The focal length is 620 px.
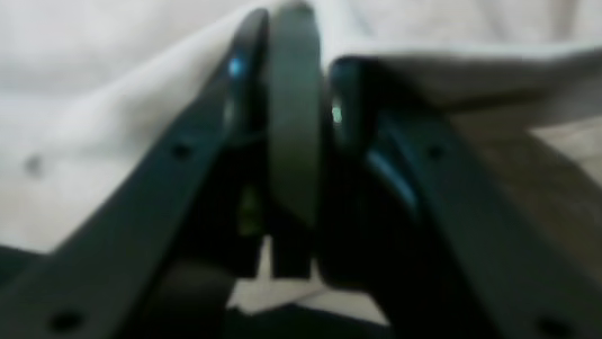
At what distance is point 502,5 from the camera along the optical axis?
18.0 cm

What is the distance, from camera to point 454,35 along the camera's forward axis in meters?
0.188

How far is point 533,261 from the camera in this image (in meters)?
0.067

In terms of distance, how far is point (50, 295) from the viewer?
2.50 inches

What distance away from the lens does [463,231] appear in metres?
0.072

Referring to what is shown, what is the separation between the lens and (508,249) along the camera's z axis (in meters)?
0.069
